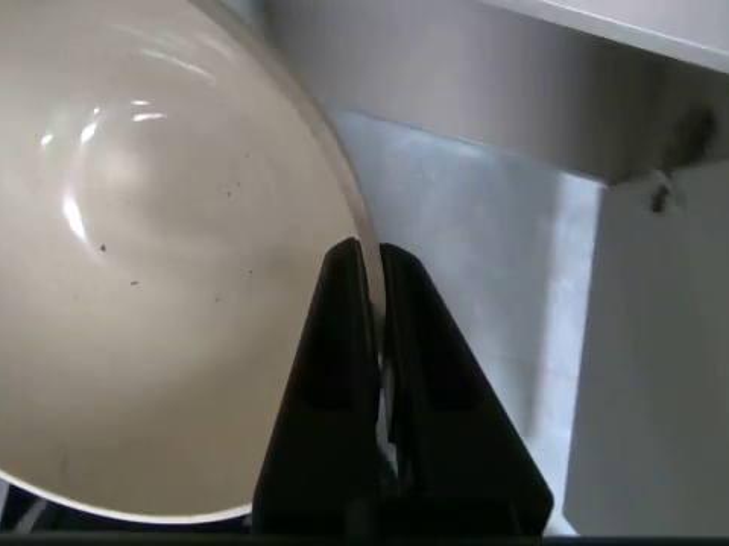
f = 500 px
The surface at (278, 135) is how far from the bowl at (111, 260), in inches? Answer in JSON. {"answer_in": 3.0}
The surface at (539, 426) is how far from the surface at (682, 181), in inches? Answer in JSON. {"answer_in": 15.4}
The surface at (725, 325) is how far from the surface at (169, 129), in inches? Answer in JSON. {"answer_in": 17.5}
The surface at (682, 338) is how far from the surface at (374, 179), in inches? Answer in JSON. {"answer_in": 15.5}
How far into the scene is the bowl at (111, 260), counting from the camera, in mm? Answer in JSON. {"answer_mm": 163}
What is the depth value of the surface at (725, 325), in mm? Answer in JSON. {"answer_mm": 413}
